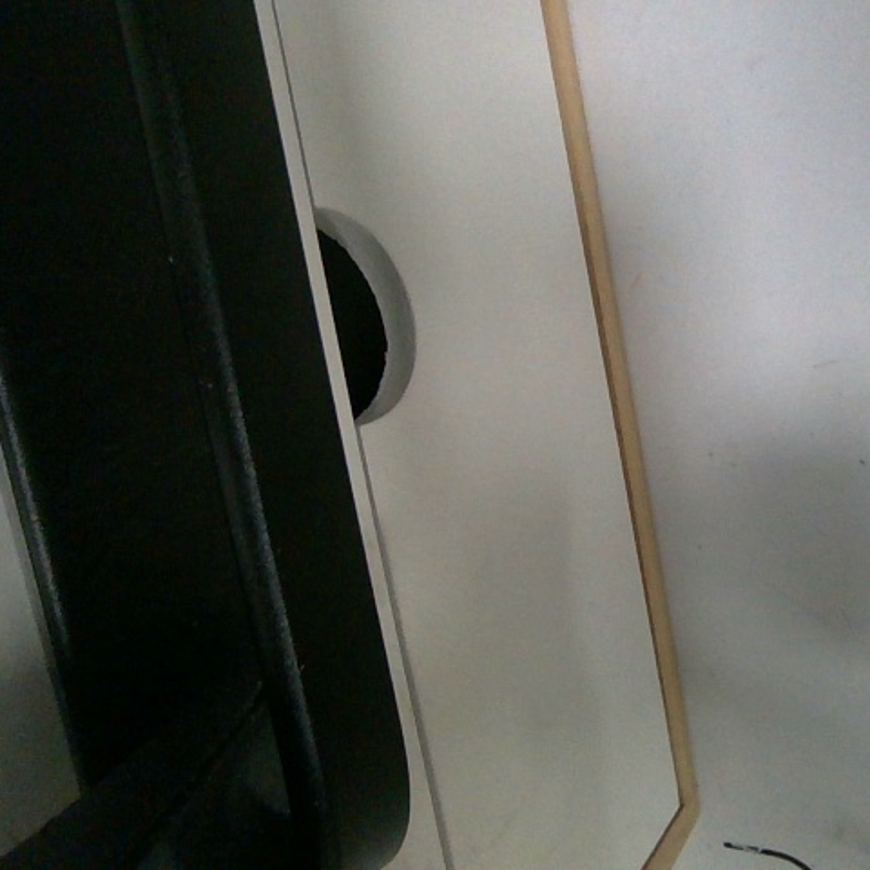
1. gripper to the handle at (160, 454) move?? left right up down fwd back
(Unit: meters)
0.051 meters left, then 0.029 meters up, then 0.009 meters back
